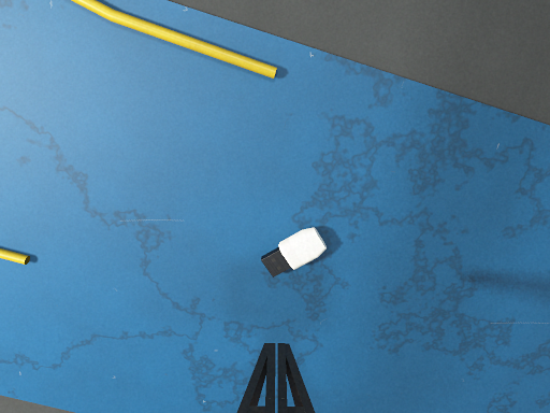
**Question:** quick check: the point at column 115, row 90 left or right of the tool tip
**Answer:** left

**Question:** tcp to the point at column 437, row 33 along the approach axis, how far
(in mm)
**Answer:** 75 millimetres

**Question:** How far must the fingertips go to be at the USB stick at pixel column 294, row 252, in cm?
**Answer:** 7.0 centimetres

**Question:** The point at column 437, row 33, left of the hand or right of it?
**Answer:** right

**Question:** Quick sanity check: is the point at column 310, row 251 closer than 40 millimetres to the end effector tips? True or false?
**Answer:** false

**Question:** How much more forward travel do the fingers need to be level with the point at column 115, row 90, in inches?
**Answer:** 3.0 inches

